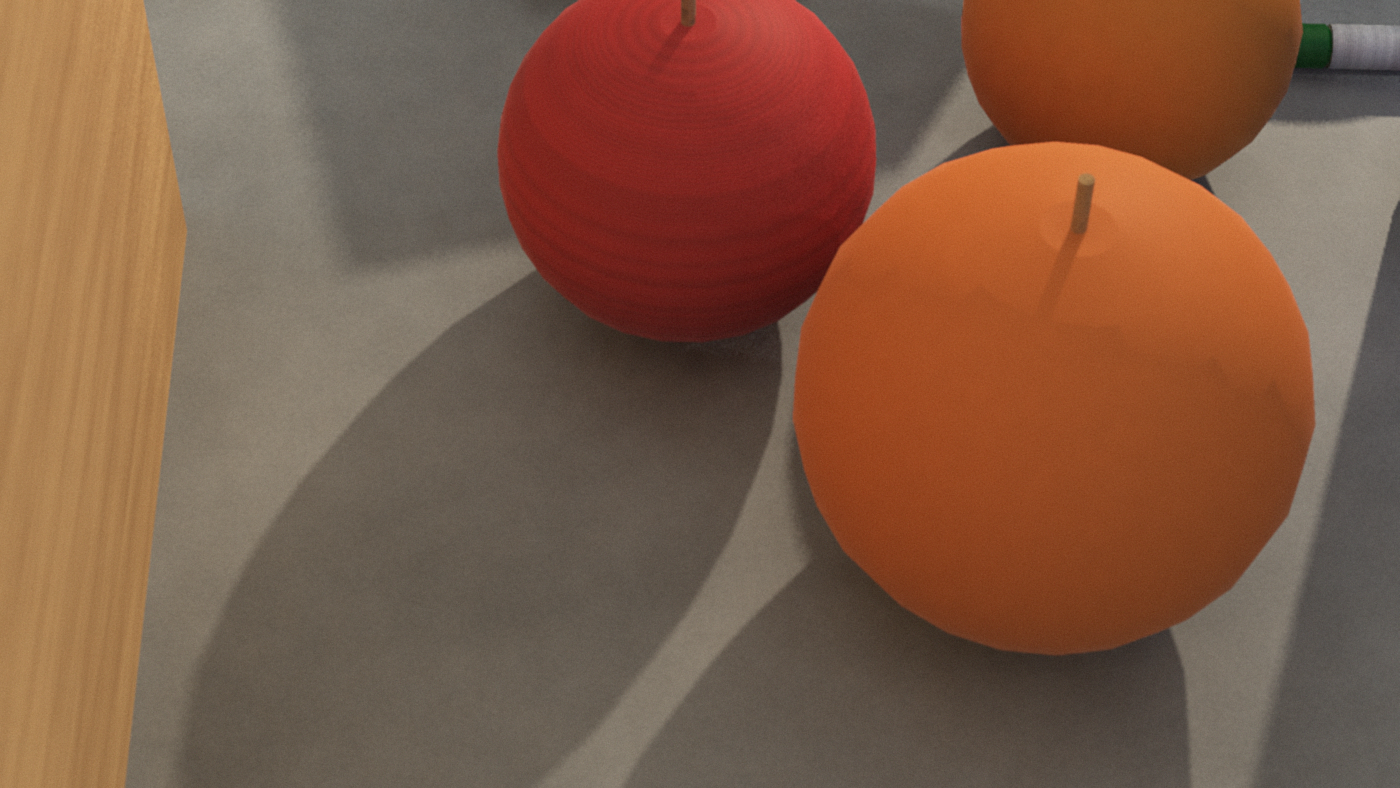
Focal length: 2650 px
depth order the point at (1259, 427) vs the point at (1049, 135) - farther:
The point at (1049, 135)
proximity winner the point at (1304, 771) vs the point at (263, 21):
The point at (1304, 771)
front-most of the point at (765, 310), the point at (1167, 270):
The point at (1167, 270)
